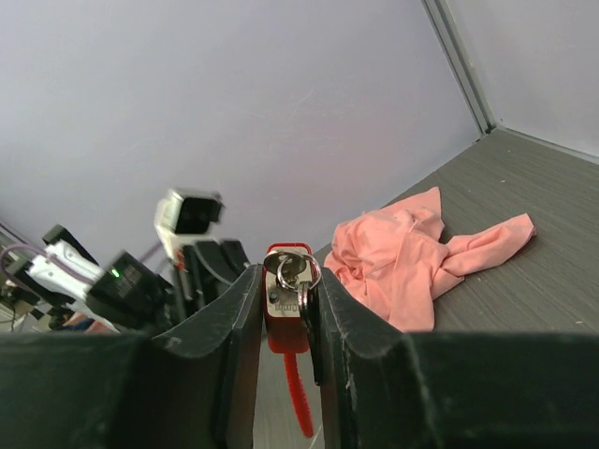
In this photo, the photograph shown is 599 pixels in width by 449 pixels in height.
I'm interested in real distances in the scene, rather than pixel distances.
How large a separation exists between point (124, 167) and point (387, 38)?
0.623 m

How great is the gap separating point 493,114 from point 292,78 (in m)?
0.465

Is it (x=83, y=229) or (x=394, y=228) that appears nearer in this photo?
(x=394, y=228)

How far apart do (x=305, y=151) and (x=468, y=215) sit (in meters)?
0.372

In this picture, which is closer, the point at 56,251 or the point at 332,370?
the point at 332,370

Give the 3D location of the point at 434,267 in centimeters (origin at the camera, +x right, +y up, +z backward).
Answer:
(22.0, -6.2, -57.6)

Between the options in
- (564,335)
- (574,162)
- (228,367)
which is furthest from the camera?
(574,162)

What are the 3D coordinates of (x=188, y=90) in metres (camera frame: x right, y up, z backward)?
(-0.217, 0.283, -0.748)

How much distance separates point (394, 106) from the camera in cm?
81.9

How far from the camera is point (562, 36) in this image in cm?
51.5

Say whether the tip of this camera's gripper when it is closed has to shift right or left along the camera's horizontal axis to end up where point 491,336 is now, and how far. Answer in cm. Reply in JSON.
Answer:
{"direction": "right", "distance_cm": 2.1}

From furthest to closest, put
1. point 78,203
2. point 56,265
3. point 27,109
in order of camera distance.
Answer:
1. point 78,203
2. point 27,109
3. point 56,265

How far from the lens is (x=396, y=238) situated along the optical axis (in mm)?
622

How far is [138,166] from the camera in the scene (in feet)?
2.638

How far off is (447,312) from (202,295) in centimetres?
39.2

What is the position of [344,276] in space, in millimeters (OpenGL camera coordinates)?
(97, -92, -713)

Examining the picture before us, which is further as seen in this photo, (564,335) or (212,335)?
(212,335)

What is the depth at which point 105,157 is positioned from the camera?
30.90 inches

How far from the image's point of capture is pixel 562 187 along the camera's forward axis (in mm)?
586

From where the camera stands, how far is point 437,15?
28.69 inches

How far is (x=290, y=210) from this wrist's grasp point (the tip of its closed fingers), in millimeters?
753

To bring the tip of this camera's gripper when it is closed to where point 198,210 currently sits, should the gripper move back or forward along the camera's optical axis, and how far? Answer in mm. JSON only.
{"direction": "forward", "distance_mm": 211}

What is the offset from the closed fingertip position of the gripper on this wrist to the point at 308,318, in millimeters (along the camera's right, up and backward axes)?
(7, -12, 29)

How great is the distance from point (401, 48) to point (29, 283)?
791 mm

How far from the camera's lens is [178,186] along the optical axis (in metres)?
0.836

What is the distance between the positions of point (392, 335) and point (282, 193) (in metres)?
0.808

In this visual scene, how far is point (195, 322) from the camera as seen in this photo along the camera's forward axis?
8.7cm
